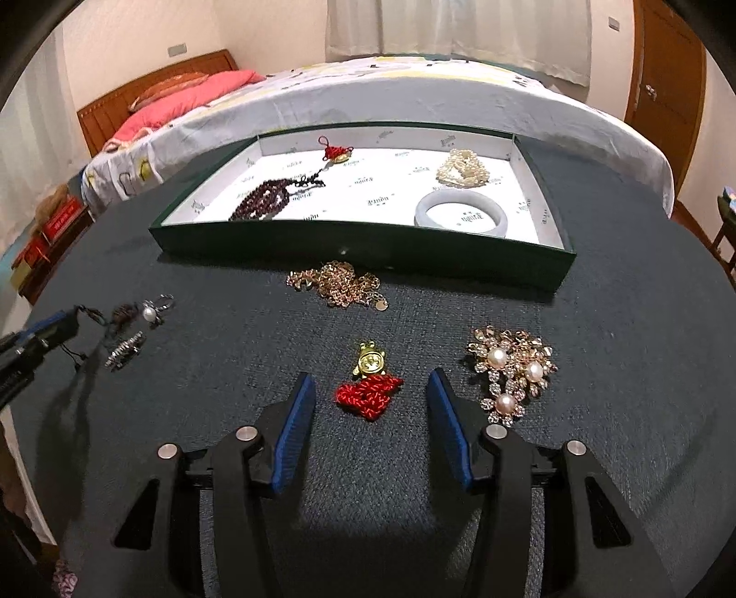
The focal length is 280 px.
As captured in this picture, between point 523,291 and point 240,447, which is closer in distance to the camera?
point 240,447

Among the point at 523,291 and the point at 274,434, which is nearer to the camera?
the point at 274,434

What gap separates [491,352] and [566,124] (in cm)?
47.9

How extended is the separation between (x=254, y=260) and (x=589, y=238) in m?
0.274

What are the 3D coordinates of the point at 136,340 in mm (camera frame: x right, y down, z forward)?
(-168, 23, 149)

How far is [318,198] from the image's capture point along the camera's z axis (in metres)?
0.232

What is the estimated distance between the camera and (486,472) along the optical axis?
0.204ft

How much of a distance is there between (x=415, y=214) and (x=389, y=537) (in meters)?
0.196

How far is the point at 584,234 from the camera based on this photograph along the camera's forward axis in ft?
0.612

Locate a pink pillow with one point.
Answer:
(184, 99)

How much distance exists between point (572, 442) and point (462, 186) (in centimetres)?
22.4

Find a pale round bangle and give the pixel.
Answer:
(460, 216)

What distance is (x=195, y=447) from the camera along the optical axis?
0.111m

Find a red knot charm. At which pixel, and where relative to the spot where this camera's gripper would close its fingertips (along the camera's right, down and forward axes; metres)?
(368, 393), offset (-0.002, 0.000, -0.013)

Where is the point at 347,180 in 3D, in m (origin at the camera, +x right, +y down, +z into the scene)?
(-0.023, -0.121, 0.248)

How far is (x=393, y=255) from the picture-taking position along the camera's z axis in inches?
6.23

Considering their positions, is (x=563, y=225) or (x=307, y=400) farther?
(x=563, y=225)

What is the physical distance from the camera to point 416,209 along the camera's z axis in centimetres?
19.7

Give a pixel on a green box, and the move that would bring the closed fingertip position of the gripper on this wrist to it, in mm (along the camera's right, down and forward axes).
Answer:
(368, 251), offset (-3, -69, 30)

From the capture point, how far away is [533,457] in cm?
6.5

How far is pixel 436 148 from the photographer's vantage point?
0.279 m

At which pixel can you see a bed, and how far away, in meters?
[414,92], 0.374 meters
